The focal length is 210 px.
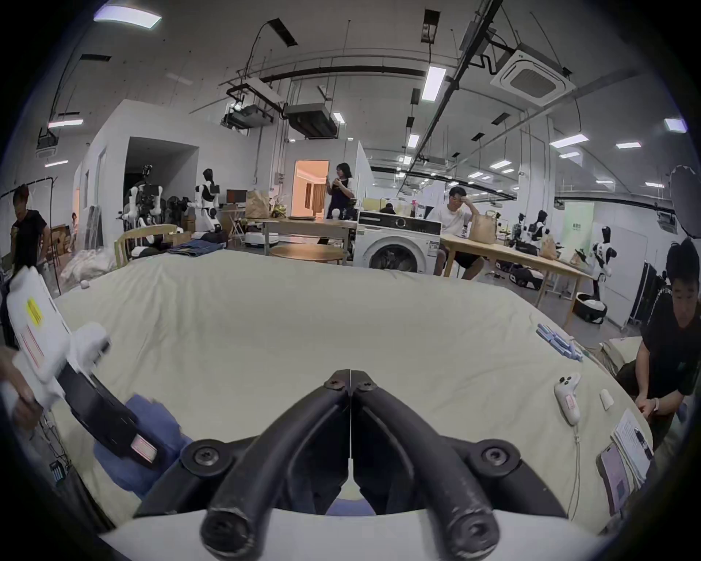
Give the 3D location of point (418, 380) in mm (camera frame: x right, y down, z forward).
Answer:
(120, 175, 326)

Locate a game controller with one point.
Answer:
[567,395]

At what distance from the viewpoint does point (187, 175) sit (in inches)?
139.35

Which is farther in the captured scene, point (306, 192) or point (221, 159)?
point (306, 192)

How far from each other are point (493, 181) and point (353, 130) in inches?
227.06

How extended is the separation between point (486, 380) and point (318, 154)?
22.361 ft

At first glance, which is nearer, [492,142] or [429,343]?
[429,343]

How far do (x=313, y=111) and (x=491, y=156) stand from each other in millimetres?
6486

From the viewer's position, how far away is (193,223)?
376.0 centimetres

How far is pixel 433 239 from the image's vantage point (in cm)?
132.4

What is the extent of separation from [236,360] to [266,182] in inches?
248.77

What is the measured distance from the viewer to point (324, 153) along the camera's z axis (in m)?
5.589

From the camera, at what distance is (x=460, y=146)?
641.9 centimetres

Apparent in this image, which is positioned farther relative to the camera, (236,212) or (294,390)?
(236,212)

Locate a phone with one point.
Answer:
[612, 476]

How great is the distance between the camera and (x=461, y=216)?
201.7 centimetres

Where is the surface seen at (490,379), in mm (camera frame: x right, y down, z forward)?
(275, 193, 318)

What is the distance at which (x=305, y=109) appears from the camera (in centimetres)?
388.7

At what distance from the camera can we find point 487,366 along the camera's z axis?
356mm
